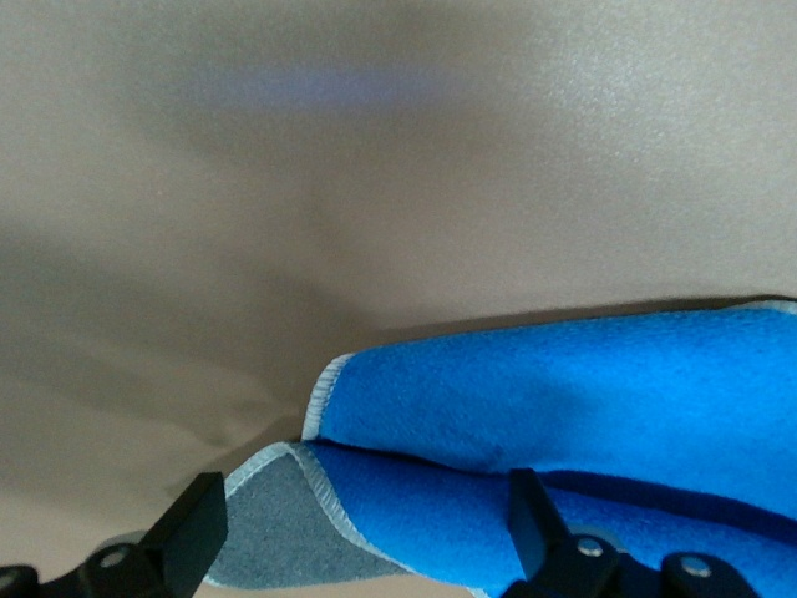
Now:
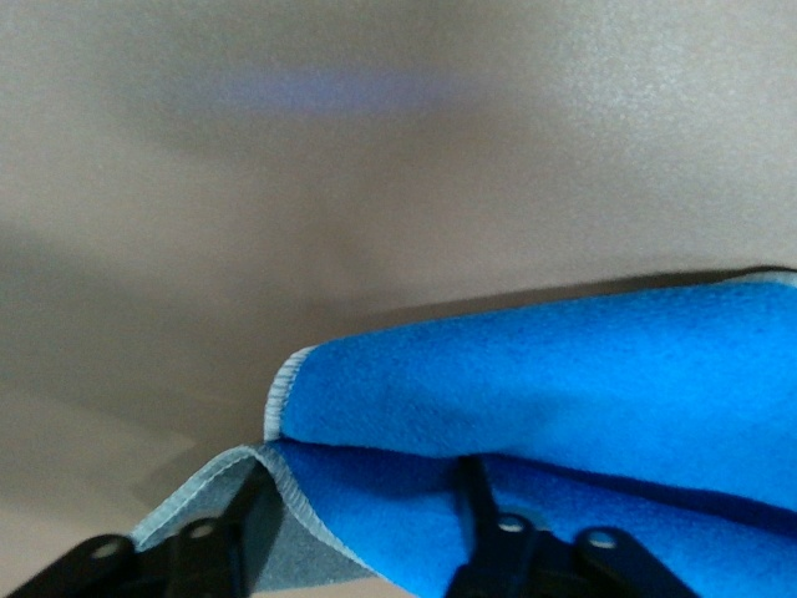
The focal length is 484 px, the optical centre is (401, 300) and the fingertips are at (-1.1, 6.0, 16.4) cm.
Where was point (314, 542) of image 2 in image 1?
[342, 541]
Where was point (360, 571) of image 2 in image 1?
[384, 568]
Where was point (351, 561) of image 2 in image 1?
[376, 558]
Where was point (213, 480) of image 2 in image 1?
[251, 477]
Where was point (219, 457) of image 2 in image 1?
[258, 455]
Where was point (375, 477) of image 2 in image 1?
[402, 478]
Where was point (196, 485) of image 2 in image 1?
[235, 481]
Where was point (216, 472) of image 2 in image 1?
[254, 470]
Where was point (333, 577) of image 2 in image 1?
[358, 574]
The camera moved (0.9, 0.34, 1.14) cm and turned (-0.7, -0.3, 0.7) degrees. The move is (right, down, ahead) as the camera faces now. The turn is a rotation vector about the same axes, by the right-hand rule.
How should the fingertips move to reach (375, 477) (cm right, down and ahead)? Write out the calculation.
In image 1: (402, 478)
Lens distortion: small
Corrected for the turn = (402, 478) rotated by (0.7, 0.3, -0.7) degrees = (407, 471)
Parallax in x = 407 − 375 = 32 px
Pixels from centre = 407 − 401 = 6 px
Depth = (focal length × move right − pixels from centre × move ahead) ÷ parallax = (484 × 0.9 − 6 × 1.14) ÷ 32 = (435.6 − 6.84) ÷ 32 = 428.76 ÷ 32 = 13.4 cm
Right of the camera = (x − centre x) × depth ÷ focal length = (375 − 401) × 13.4 ÷ 484 = -0.7 cm
Down from the camera = (y − centre y) × depth ÷ focal length = (477 − 300) × 13.4 ÷ 484 = 4.9 cm
From the fingertips = (right, down, depth) − fingertips = (-0.7, 4.9, 13.4) − (-1.1, 6.0, 16.4) = (0.4, -1.1, -3.0) cm
Between the fingers? maybe
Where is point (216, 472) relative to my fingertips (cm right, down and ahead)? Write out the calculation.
In image 1: (254, 470)
Lens distortion: small
Corrected for the turn = (254, 470) rotated by (0.7, 0.3, -0.7) degrees = (259, 465)
Parallax in x = 259 − 216 = 43 px
Pixels from centre = 259 − 401 = -142 px
Depth = (focal length × move right − pixels from centre × move ahead) ÷ parallax = (484 × 0.9 − (-142) × 1.14) ÷ 43 = (435.6 − (-161.88)) ÷ 43 = 597.48 ÷ 43 = 13.9 cm
Right of the camera = (x − centre x) × depth ÷ focal length = (216 − 401) × 13.9 ÷ 484 = -5.3 cm
Down from the camera = (y − centre y) × depth ÷ focal length = (472 − 300) × 13.9 ÷ 484 = 4.9 cm
From the fingertips = (right, down, depth) − fingertips = (-5.3, 4.9, 13.9) − (-1.1, 6.0, 16.4) = (-4.2, -1.1, -2.5) cm
Between the fingers? maybe
